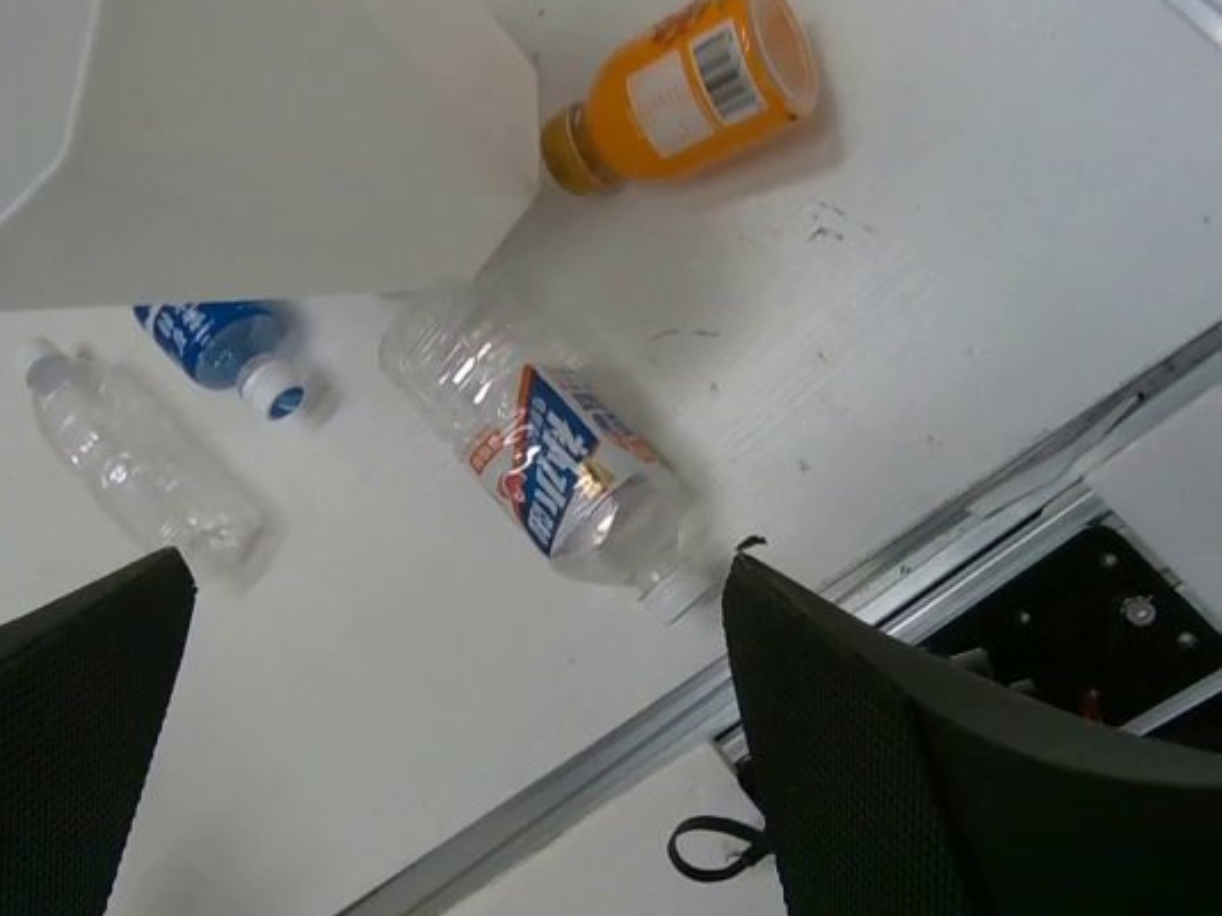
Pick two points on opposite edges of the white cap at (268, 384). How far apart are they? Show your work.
Physical size: about 3.3 cm
Opposite edges: (251, 367), (293, 409)
Size in pixels = sqrt((293 - 251)^2 + (409 - 367)^2) = 59 px
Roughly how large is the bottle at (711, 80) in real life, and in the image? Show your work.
Physical size: about 12.3 cm
Opposite edges: (550, 173), (800, 30)
Size in pixels = sqrt((800 - 550)^2 + (173 - 30)^2) = 288 px
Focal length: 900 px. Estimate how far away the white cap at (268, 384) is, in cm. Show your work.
Depth = focal length * physical size / size in pixels = 900 * 3.3 / 59 = 50.3 cm
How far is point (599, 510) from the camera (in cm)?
39.7
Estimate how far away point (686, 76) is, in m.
0.351
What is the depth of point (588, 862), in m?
0.475
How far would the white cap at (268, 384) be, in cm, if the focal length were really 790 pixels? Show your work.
Depth = focal length * physical size / size in pixels = 790 * 3.3 / 59 = 44.2 cm
